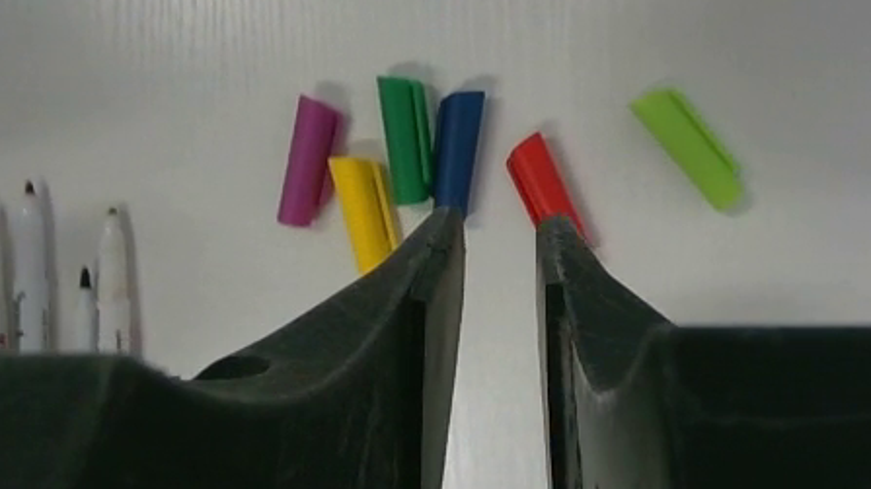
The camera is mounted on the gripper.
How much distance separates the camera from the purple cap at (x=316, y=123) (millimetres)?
That's 243mm.
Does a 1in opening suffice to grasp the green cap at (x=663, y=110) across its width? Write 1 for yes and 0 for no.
1
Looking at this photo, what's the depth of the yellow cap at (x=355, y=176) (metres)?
0.242m, roughly.
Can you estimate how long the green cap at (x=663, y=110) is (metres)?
Around 0.042m long.
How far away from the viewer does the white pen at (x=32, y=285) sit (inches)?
10.2in or so.
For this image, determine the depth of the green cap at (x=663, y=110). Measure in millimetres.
Around 231mm.
